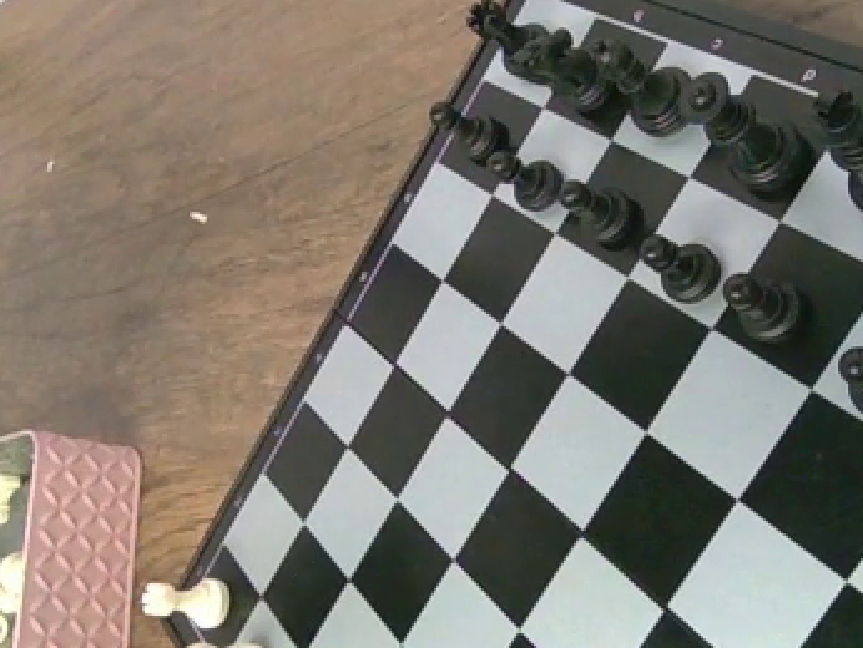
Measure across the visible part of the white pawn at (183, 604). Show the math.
Actual span ≈ 2.9 cm
Opposite edges: (143, 604), (228, 604)
Apparent span = 228 − 143 = 85 px
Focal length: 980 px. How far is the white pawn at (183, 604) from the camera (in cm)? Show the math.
Depth = focal length × actual span ÷ apparent span = 980 × 2.9 ÷ 85 = 33.4 cm
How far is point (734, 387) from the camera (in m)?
0.24
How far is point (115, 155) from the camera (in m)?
0.53
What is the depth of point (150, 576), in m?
0.42
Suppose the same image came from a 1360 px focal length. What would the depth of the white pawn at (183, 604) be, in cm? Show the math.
Depth = focal length × actual span ÷ apparent span = 1360 × 2.9 ÷ 85 = 46.4 cm
